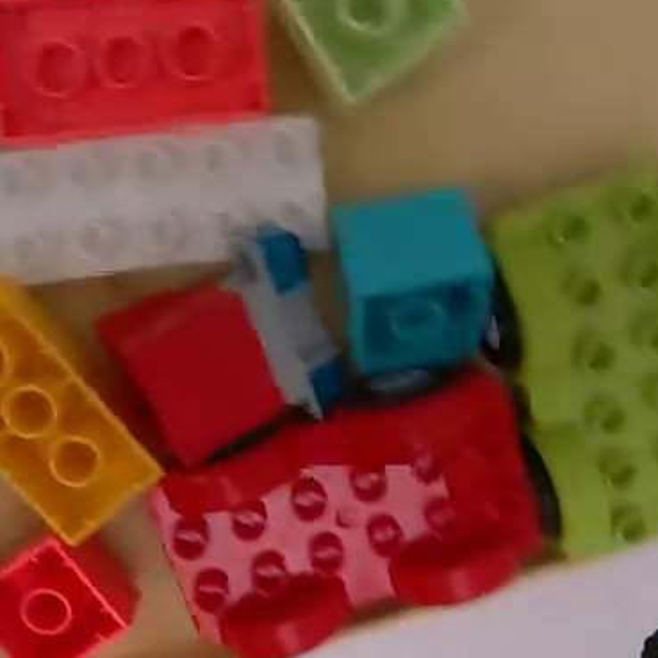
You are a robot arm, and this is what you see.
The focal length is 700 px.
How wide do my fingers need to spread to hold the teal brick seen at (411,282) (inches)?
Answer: 1.3 inches.
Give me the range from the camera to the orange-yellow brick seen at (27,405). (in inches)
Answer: 6.8 inches.
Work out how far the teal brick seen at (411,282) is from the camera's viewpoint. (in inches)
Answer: 6.2 inches.
